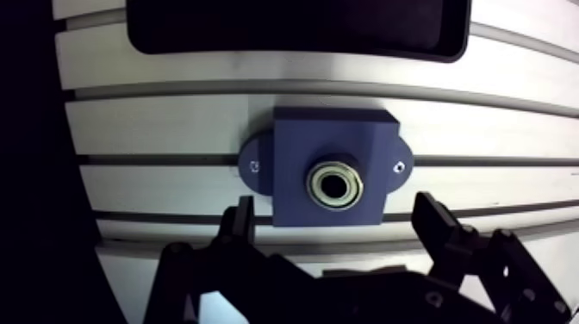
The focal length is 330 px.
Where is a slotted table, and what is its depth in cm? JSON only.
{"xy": [172, 121], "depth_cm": 20.7}
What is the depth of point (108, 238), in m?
0.25
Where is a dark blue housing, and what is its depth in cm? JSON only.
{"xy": [293, 172], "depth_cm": 20.0}
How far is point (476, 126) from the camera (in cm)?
21.3
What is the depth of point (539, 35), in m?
0.18
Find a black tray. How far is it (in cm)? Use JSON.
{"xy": [297, 27], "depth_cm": 16.8}
